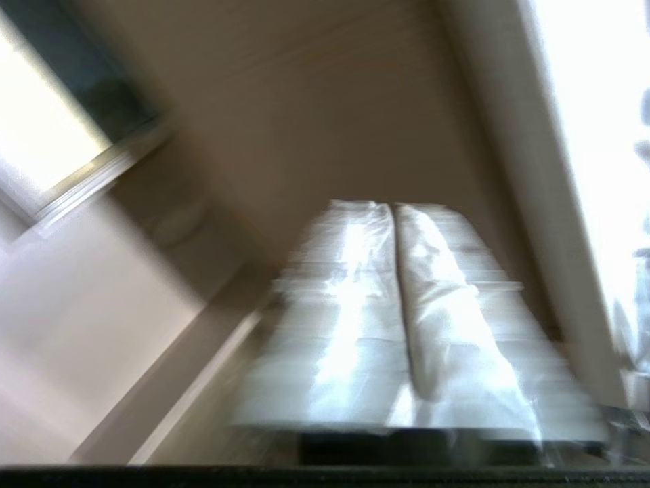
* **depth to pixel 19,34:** 54 centimeters
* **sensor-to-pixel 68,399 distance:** 56 centimeters
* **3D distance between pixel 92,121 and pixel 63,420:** 38 centimeters
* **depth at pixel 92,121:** 60 centimeters
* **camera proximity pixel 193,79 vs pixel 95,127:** Pixel 193,79
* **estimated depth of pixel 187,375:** 58 centimeters
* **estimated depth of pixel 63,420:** 55 centimeters
